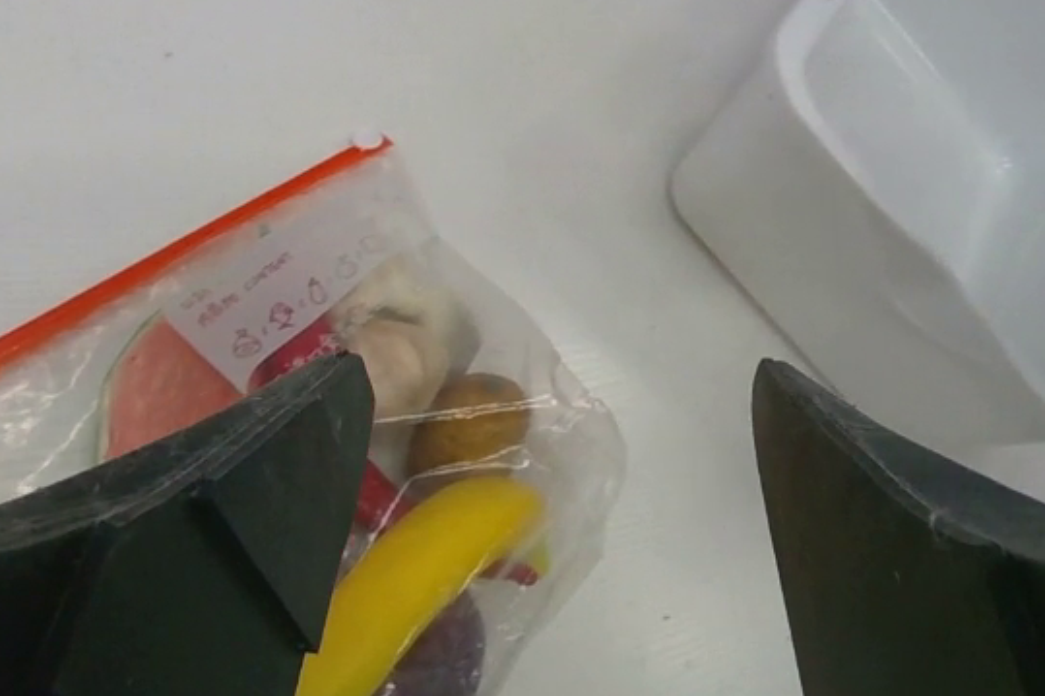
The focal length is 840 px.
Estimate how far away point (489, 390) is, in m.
0.38
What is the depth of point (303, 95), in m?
0.44
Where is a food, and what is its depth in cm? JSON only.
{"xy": [472, 433], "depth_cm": 36.8}
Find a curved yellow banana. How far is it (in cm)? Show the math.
Location: (477, 516)
Endpoints: (359, 562), (425, 625)
Size in the image = sqrt((425 - 359)^2 + (625 - 562)^2) = 91 px
Real size ≈ 3.4 cm
Distance from the camera = focal length * real size / size in the image = 840 * 3.4 / 91 = 31.4 cm
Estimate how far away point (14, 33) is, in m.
0.37
